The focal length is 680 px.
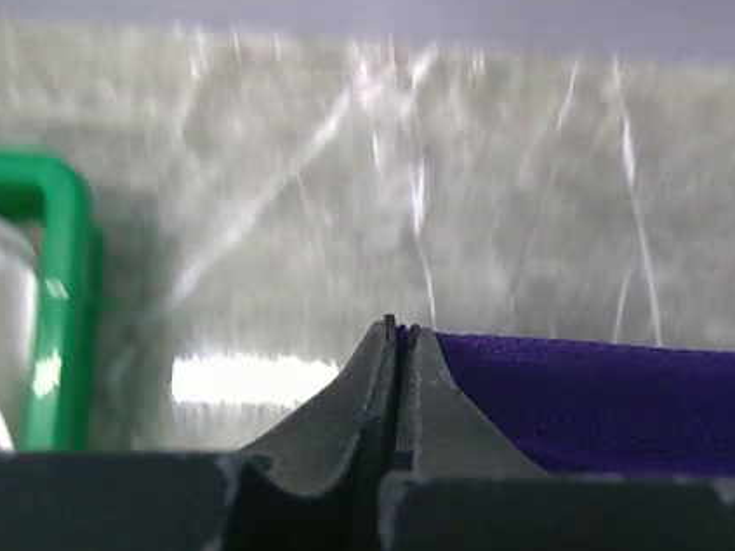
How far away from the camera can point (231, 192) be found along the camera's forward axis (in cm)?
30.3

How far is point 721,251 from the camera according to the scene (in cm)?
29.7

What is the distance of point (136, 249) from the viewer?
0.985 ft

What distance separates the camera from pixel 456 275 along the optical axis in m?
0.297

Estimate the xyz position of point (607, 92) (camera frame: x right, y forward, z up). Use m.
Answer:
(0.112, 0.308, 0.086)

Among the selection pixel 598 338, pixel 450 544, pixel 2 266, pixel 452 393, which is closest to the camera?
pixel 450 544

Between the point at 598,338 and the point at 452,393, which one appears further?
the point at 598,338

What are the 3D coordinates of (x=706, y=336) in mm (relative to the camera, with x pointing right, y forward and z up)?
(152, 292, -27)

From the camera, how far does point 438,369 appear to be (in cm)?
11.4

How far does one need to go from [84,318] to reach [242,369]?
0.068 meters

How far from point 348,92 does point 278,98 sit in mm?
31

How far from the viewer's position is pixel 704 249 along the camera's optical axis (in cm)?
29.7

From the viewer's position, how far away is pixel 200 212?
0.302 m

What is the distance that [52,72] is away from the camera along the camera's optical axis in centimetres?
31.2

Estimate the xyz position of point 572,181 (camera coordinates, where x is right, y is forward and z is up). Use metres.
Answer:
(0.093, 0.302, 0.043)

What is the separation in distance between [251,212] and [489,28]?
0.439ft

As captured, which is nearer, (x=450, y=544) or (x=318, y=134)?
(x=450, y=544)

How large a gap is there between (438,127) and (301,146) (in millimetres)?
62

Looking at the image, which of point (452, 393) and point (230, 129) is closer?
point (452, 393)

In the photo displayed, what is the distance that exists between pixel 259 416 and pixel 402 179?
11.8 centimetres

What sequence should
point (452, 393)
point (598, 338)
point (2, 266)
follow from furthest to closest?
point (598, 338)
point (2, 266)
point (452, 393)

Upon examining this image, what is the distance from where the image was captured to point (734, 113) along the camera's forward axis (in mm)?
305
